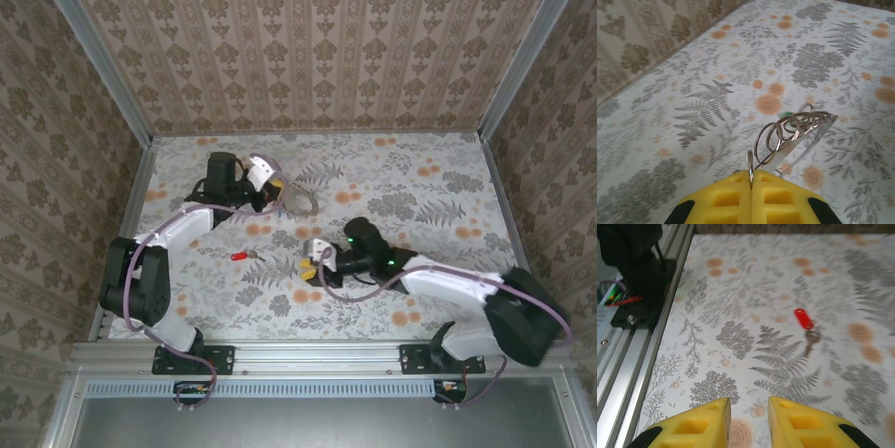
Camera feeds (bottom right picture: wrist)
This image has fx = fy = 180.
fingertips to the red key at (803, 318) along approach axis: 22.5 centimetres.
